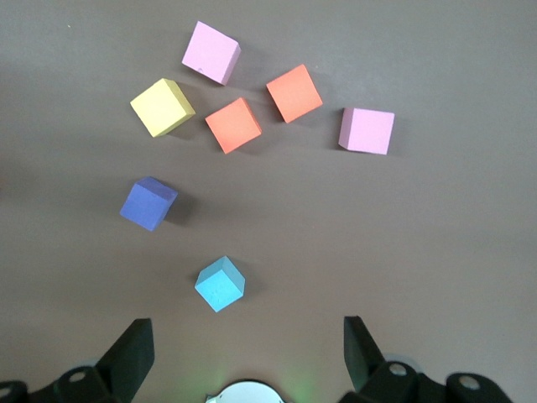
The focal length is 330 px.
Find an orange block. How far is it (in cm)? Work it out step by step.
Location: (294, 91)
Edge pixels: (284, 74), (305, 113)
Size in the image = √((305 - 284)² + (113 - 74)²) = 44 px
Actual size ≈ 6.1 cm
Depth = focal length × actual size / size in the image = 330 × 6.1 / 44 = 45.7 cm
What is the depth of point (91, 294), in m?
0.617
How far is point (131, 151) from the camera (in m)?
0.543
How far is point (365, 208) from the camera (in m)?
0.569
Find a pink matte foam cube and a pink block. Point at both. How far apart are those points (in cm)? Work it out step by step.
Pink matte foam cube: pixel (366, 129), depth ≈ 47.1 cm
Pink block: pixel (211, 54), depth ≈ 44.7 cm
Gap in the image plane ≈ 24.1 cm
Depth gap = 47.1 - 44.7 = 2.4 cm
Total distance = √(gap in the image plane² + depth gap²) = √(24.1² + 2.4²) = 24.2 cm
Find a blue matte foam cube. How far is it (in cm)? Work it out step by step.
Location: (149, 199)
Edge pixels: (137, 223), (160, 182)
Size in the image = √((160 - 137)² + (223 - 182)²) = 47 px
Actual size ≈ 7.7 cm
Depth = focal length × actual size / size in the image = 330 × 7.7 / 47 = 54.1 cm
